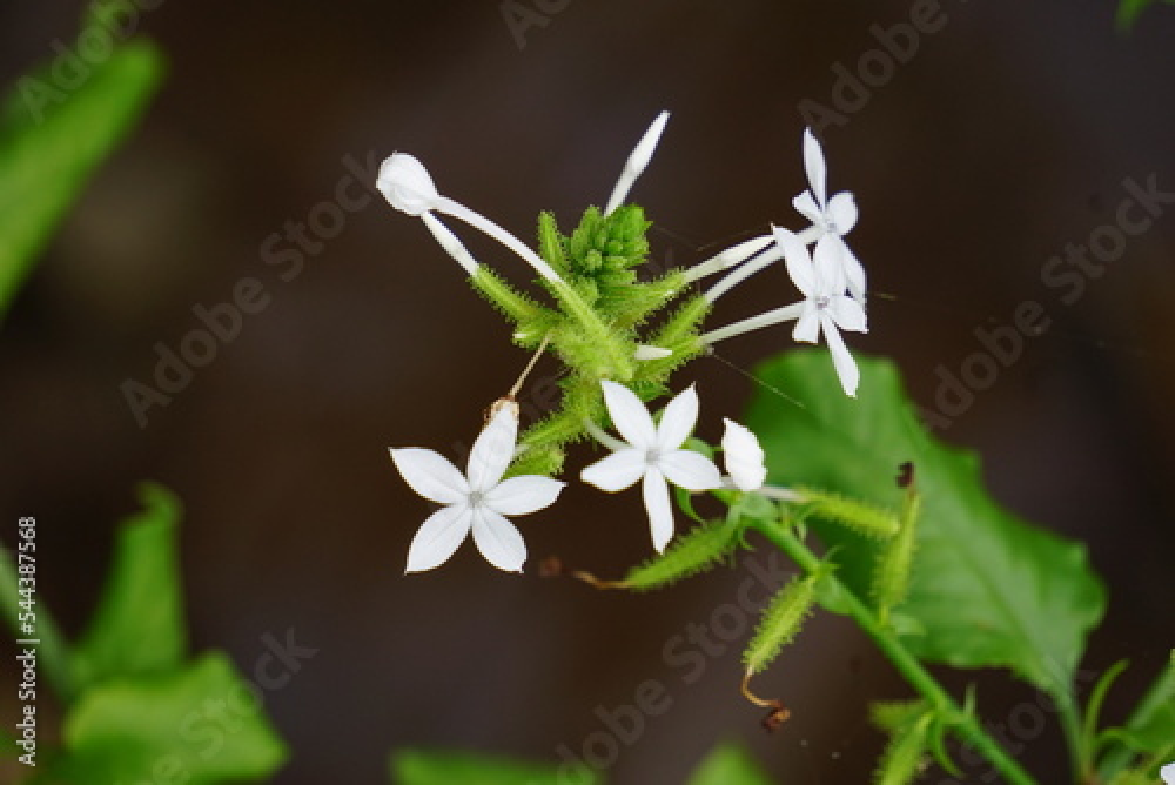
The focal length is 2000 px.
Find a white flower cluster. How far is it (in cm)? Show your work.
Position in the image: (626, 410)
Opposite edges: (410, 551), (856, 222)
Apparent size = √((856 - 410)² + (551 - 222)²) = 554 px
Physical size ≈ 5.2 cm
Distance = focal length · physical size / apparent size = 2000 · 5.2 / 554 = 18.8 cm
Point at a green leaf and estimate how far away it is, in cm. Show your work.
Position in the image: (955, 534)
Opposite edges: (762, 365), (1072, 666)
Apparent size = √((1072 - 762)² + (666 - 365)²) = 432 px
Physical size ≈ 5.3 cm
Distance = focal length · physical size / apparent size = 2000 · 5.3 / 432 = 24.5 cm
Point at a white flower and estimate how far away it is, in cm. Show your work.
Position in the image: (830, 212)
Opposite edges: (804, 130), (863, 302)
Apparent size = √((863 - 804)² + (302 - 130)²) = 182 px
Physical size ≈ 1.8 cm
Distance = focal length · physical size / apparent size = 2000 · 1.8 / 182 = 19.8 cm
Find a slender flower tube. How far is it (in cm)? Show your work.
Position in the image: (426, 200)
Opposite edges: (379, 168), (560, 283)
Apparent size = √((560 - 379)² + (283 - 168)²) = 214 px
Physical size ≈ 2.0 cm
Distance = focal length · physical size / apparent size = 2000 · 2.0 / 214 = 18.7 cm
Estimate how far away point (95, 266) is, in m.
0.36
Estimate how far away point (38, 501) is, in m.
0.34
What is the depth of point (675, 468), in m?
0.18
